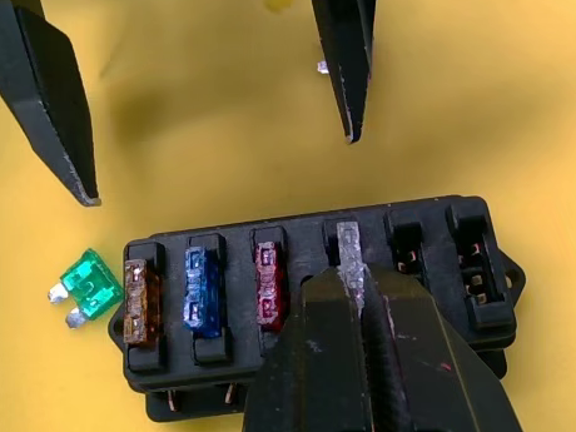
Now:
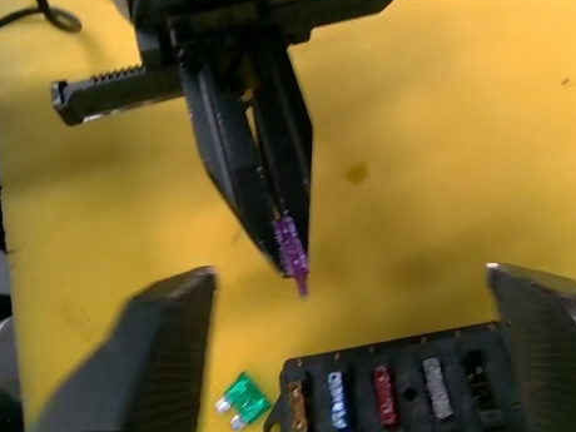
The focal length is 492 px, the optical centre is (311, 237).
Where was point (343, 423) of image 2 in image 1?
[199, 321]
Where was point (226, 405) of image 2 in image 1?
[62, 292]
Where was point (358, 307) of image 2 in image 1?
[260, 172]
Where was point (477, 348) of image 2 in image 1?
[413, 222]
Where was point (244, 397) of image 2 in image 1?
[88, 283]
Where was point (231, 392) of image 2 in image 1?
[70, 276]
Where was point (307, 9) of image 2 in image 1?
out of view
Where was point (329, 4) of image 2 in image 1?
out of view
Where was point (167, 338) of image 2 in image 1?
on the gripper
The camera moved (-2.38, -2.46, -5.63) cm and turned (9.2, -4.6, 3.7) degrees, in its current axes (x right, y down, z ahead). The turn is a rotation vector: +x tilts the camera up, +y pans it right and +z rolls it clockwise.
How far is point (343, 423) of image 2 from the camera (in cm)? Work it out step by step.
Same point in image 1: (199, 321)
Lens distortion: small
Without the rotation = (199, 321) rotated by (-9.2, 4.6, -3.7) degrees = (244, 410)
Parallax in x = 244 - 343 = -99 px
Pixels from centre = 244 - 311 = -67 px
Depth = (focal length · move right - pixels from centre · move ahead) / parallax = (492 · (-2.38) - (-67) · (-5.63)) / (-99) = (-1170.96 - 377.21) / (-99) = -1548.17 / (-99) = 15.6 cm
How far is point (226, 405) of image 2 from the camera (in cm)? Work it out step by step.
Same point in image 1: (62, 292)
Lens distortion: small
Without the rotation = (62, 292) rotated by (-9.2, 4.6, -3.7) degrees = (109, 385)
Parallax in x = 109 - 226 = -117 px
Pixels from centre = 109 - 311 = -202 px
Depth = (focal length · move right - pixels from centre · move ahead) / parallax = (492 · (-2.38) - (-202) · (-5.63)) / (-117) = (-1170.96 - 1137.26) / (-117) = -2308.22 / (-117) = 19.7 cm
